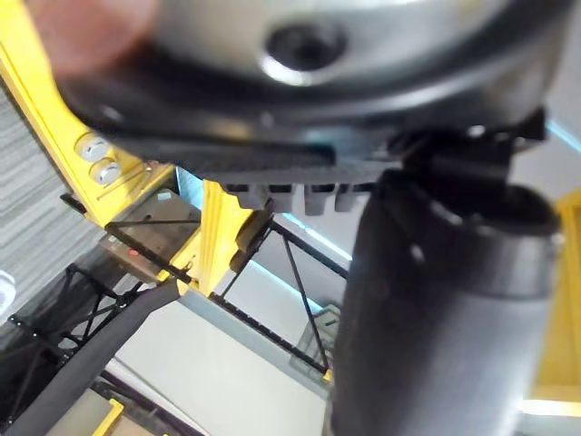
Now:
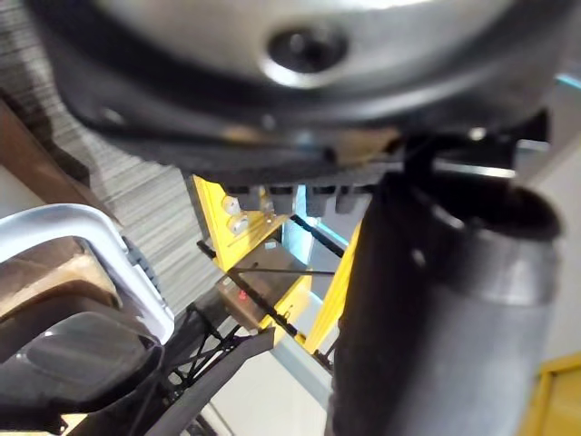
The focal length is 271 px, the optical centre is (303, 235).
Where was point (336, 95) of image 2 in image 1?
moved
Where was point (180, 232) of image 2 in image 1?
[32, 186]
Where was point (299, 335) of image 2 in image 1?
[193, 281]
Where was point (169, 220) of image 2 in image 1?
[12, 170]
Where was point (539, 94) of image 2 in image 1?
on the gripper
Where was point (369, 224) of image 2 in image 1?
on the gripper
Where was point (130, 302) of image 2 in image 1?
out of view
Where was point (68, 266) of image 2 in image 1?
out of view
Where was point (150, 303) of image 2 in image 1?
out of view
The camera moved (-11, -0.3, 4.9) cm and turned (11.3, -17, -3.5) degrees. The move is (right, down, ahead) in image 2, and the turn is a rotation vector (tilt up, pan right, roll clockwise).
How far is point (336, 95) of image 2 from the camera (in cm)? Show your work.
Match in image 1: it moved, so can't triangulate
Depth ~ 4.4 cm
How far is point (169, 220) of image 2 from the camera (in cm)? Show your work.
Match in image 1: (12, 170)
Lens distortion: too large to triangulate
Depth ~ 115.0 cm
